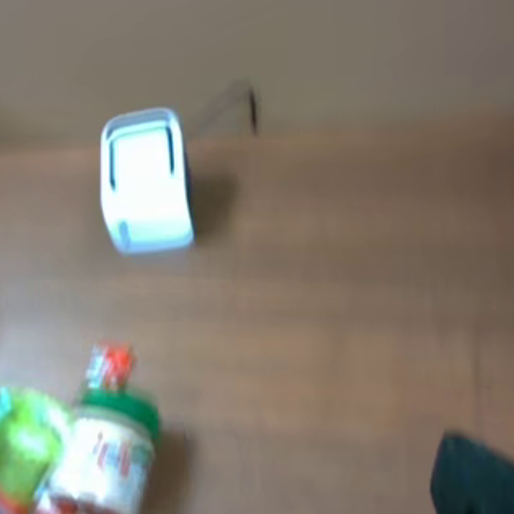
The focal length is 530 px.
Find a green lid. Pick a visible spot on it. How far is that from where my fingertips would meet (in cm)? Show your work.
Where the fingertips would meet: pixel (177, 455), depth ≈ 9.5 cm
Green lid: pixel (121, 402), depth ≈ 38.1 cm
Ahead = object depth - fingertip depth = 38.1 - 9.5 = 28.6 cm
Right of the fingertips ≈ -4.1 cm
Down from the fingertips ≈ 6.7 cm
Straight-line distance = √(ahead² + right² + down²) = √(28.6² + (-4.1)² + 6.7²) = 29.7 cm
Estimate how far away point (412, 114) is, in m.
0.613
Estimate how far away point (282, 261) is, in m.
0.521
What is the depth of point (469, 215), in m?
0.502
